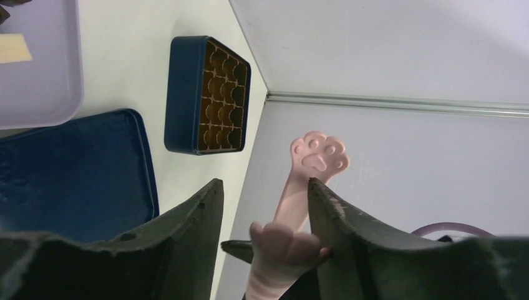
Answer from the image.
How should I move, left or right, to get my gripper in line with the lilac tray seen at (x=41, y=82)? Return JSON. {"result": "left"}
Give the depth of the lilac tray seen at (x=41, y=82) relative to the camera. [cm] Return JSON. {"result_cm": 24.7}
